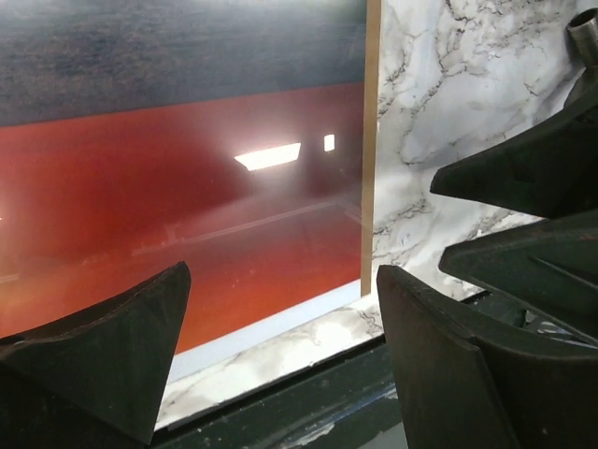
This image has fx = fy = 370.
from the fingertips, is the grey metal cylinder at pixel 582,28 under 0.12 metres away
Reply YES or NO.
NO
